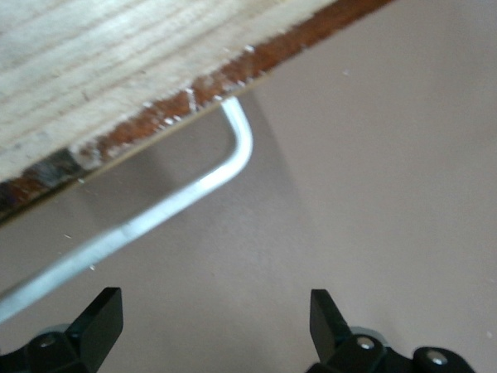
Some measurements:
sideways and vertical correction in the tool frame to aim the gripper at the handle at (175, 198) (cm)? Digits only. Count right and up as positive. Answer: [-4.1, 4.4]
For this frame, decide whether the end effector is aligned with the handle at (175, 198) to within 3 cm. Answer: no
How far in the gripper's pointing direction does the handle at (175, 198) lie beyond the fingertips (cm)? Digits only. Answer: 11.9
